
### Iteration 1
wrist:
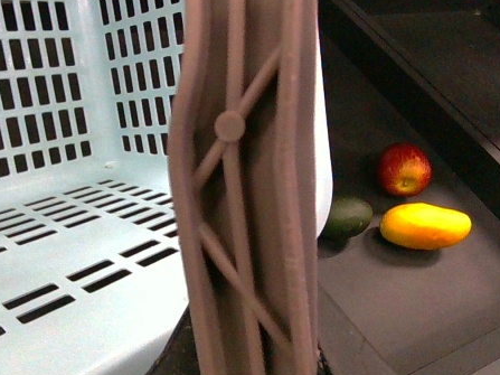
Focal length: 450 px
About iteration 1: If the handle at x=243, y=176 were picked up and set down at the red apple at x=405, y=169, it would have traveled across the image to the right.

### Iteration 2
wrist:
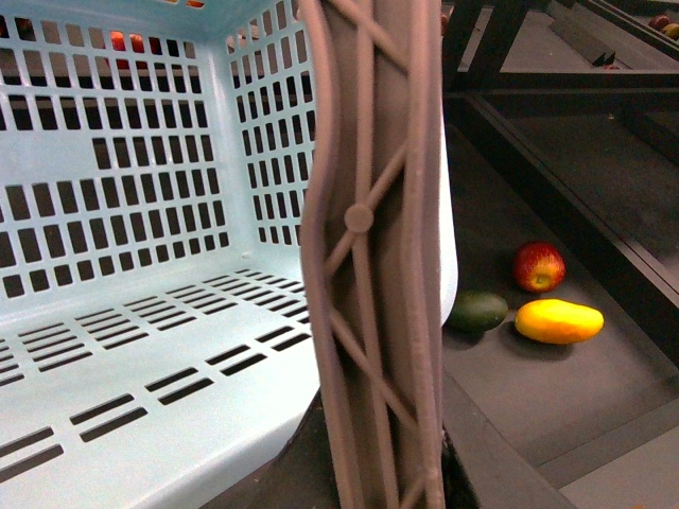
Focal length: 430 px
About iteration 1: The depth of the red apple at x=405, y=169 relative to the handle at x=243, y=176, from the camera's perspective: farther.
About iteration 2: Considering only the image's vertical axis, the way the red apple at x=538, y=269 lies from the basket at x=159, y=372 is up.
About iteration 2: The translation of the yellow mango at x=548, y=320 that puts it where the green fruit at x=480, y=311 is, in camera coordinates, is 0.100 metres left, 0.013 metres up and 0.006 metres back.
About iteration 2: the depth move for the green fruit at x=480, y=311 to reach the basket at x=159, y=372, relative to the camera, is closer
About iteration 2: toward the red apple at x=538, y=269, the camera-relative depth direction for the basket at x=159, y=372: farther
